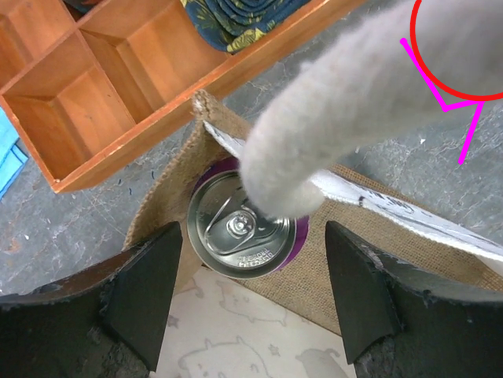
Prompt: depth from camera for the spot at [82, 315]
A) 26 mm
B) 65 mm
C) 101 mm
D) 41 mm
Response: B) 65 mm

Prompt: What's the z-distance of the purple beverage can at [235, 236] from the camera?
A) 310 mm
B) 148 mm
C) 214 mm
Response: B) 148 mm

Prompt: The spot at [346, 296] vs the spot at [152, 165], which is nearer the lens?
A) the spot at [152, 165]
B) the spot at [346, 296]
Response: B) the spot at [346, 296]

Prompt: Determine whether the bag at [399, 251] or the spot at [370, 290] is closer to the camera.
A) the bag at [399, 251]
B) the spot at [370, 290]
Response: B) the spot at [370, 290]

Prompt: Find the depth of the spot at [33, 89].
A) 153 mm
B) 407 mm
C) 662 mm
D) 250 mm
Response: D) 250 mm

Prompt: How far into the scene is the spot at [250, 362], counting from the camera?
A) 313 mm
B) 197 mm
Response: B) 197 mm

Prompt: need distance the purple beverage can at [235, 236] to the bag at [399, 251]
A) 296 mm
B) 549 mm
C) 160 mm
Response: C) 160 mm

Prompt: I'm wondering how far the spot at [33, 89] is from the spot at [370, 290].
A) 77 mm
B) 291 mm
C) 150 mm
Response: B) 291 mm

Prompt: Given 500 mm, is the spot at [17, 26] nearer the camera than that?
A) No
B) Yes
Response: B) Yes

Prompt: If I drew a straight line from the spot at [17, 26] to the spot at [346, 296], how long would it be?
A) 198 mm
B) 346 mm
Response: B) 346 mm

